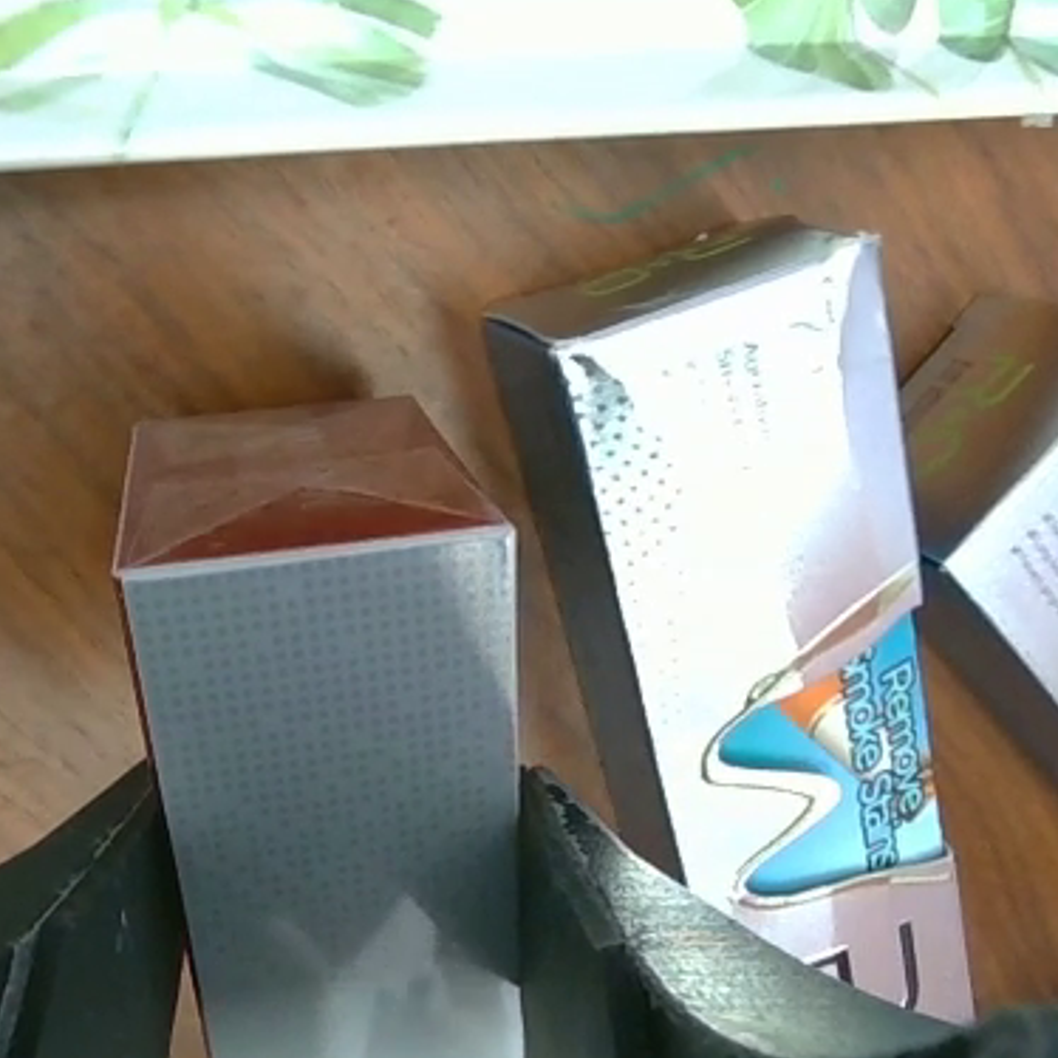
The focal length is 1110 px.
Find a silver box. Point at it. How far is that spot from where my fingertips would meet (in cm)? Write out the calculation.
Where the fingertips would meet: at (352, 794), depth ≈ 14.8 cm
Silver box: at (318, 561), depth ≈ 11.0 cm
Ahead = object depth - fingertip depth = 11.0 - 14.8 = -3.8 cm
Right of the fingertips ≈ -0.1 cm
Down from the fingertips ≈ -2.9 cm
Distance = √(ahead² + right² + down²) = √((-3.8)² + (-0.1)² + (-2.9)²) = 4.8 cm
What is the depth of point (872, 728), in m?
0.17
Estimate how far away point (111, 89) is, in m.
0.14
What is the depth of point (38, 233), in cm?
15.8
